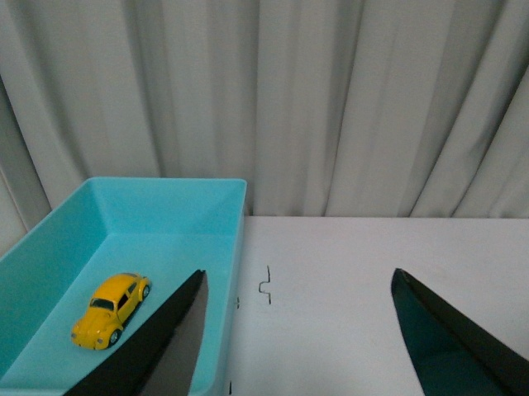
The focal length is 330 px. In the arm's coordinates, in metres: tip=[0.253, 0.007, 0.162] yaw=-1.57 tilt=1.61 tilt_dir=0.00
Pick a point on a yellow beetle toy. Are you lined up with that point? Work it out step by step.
Yellow beetle toy: at (110, 310)
Where the gripper would land if it went straight down: below the image
Offset right in the image ~ -0.173 m
Offset up in the image ~ 0.186 m
Image right, in the arm's axes = (cos(yaw), sin(yaw)) = (cos(-1.57), sin(-1.57)) = (0.001, -1.000)
Image up, in the arm's axes = (-sin(yaw), cos(yaw)) = (1.000, 0.001)
Move = offset right * image right + offset up * image up = -0.173 * (0.001, -1.000) + 0.186 * (1.000, 0.001) = (0.186, 0.173) m
Goal = tip + move = (0.253, 0.007) + (0.186, 0.173) = (0.439, 0.180) m
Length of the move = sqrt(0.186**2 + 0.173**2) = 0.254 m
Lined up (within 0.02 m)? 0.254 >= 0.02, so no
